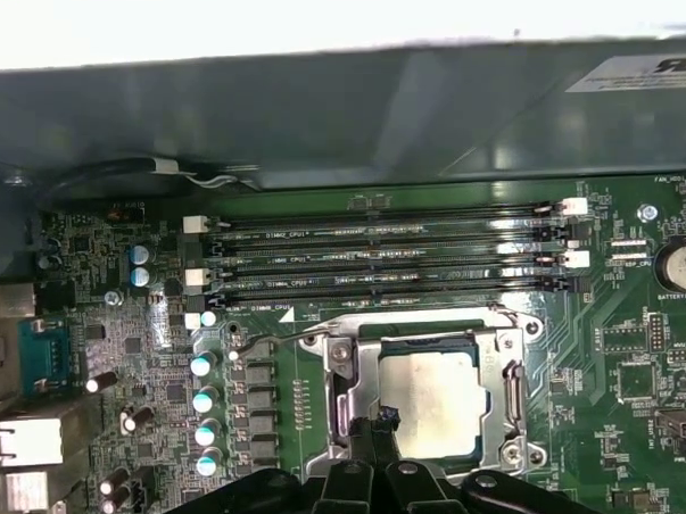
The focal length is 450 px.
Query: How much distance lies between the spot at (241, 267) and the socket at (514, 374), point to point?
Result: Estimated: 12.3 centimeters.
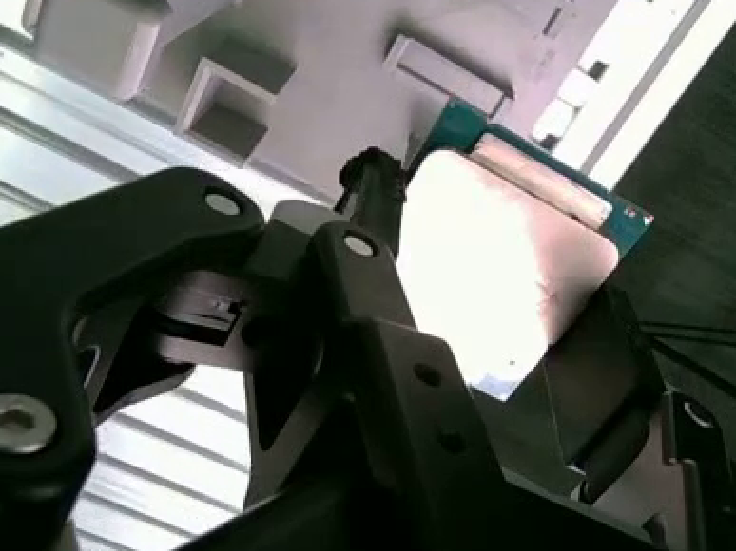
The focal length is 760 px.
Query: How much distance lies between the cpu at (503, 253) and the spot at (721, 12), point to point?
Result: Estimated: 24.2 centimeters.
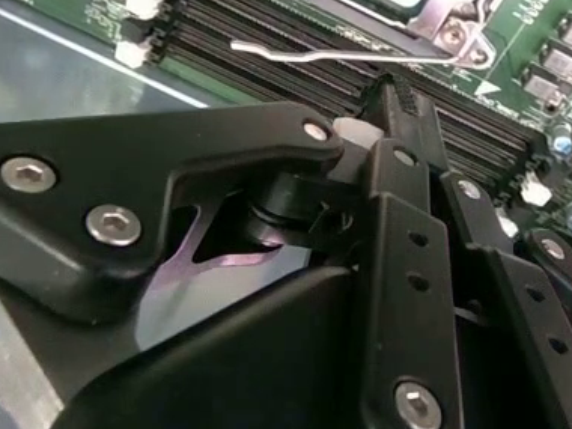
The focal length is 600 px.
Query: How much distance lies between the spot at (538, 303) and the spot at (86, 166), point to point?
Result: Estimated: 7.0 centimeters.
